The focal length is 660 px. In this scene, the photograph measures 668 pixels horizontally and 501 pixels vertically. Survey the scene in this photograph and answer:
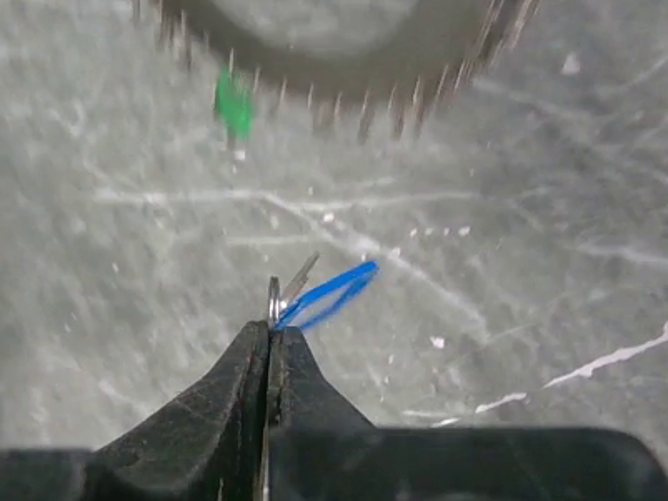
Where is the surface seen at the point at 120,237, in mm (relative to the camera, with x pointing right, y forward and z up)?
(-129, 390, 8)

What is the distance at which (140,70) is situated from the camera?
418 mm

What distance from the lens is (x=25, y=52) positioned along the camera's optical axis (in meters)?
0.417

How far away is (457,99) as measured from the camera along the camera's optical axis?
425mm

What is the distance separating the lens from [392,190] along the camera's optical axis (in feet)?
1.334

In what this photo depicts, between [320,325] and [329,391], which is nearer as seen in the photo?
[329,391]

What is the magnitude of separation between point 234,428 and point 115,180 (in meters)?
0.340

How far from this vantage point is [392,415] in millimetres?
373

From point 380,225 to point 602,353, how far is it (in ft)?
0.489

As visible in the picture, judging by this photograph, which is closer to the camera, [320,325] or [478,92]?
[320,325]

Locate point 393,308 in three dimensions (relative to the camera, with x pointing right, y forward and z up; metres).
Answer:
(0.035, 0.388, -0.034)

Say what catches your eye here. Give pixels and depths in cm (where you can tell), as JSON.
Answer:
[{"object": "green tag", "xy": [235, 109]}, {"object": "blue tag", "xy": [330, 292], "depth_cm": 38.9}]

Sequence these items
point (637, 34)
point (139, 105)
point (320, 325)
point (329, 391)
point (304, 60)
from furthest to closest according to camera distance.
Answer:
point (637, 34) → point (139, 105) → point (320, 325) → point (304, 60) → point (329, 391)

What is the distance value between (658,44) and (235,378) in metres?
0.437

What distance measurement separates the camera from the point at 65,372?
368mm

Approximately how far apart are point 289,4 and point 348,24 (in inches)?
1.67

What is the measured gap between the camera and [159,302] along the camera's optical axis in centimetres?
38.1

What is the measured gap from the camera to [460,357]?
1.257ft
